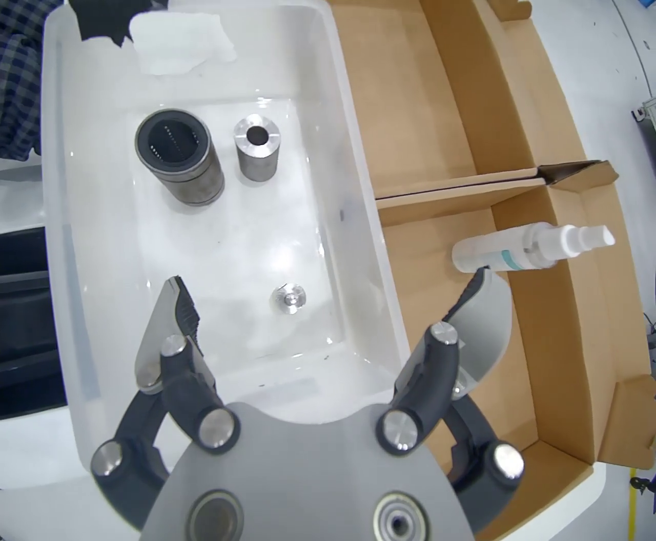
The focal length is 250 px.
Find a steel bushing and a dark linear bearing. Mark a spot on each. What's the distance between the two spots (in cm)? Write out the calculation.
Steel bushing: at (256, 149), depth ≈ 20.1 cm
Dark linear bearing: at (179, 153), depth ≈ 20.6 cm
Offset in the image plane ≈ 6.7 cm
Depth offset = 20.6 - 20.1 = 0.5 cm
Total distance = √(offset in the image plane² + depth offset²) = √(6.7² + 0.5²) = 6.7 cm
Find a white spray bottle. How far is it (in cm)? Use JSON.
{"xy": [528, 249], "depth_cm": 19.5}
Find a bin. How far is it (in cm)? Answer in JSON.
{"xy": [357, 205], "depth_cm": 17.9}
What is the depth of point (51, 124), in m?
0.130
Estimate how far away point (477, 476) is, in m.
0.062
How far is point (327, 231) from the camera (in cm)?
25.8
